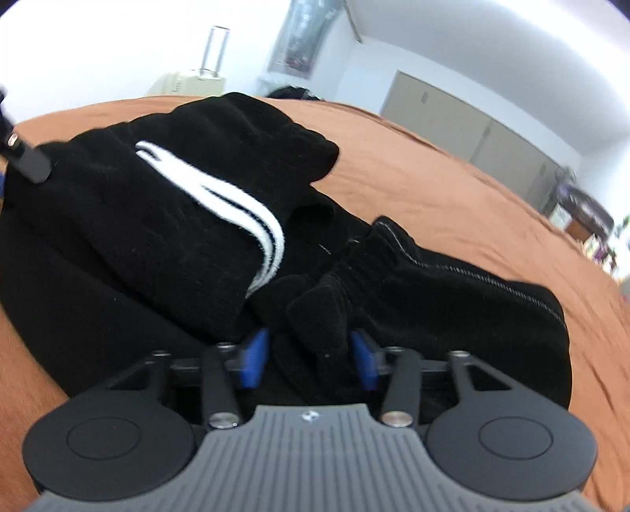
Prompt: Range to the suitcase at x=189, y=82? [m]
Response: Roughly 1.344 m from the viewpoint.

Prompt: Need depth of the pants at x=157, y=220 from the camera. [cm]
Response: It's about 13.3 cm away.

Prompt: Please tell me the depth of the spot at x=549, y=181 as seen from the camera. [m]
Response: 2.303 m.

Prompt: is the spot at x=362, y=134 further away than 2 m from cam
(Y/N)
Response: N.

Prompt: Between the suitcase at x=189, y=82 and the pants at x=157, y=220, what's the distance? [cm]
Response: Best guess: 172.9 cm.

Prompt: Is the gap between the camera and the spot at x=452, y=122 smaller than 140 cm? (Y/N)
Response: N.

